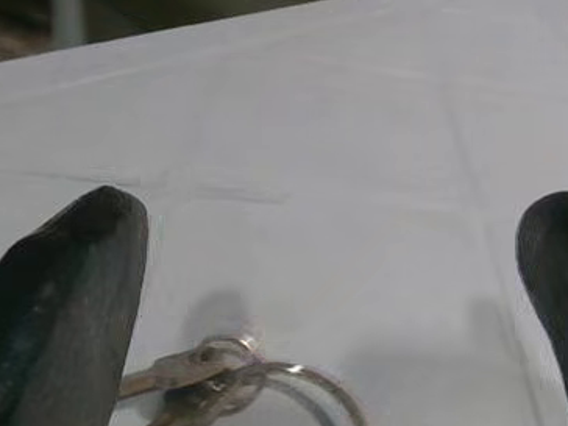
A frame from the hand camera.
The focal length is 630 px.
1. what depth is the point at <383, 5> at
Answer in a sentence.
That's 391 mm.
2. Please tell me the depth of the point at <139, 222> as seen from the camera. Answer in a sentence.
It's roughly 99 mm from the lens.
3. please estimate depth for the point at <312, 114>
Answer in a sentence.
The point at <312, 114> sits about 269 mm away.
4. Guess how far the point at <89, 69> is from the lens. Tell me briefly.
Around 255 mm.
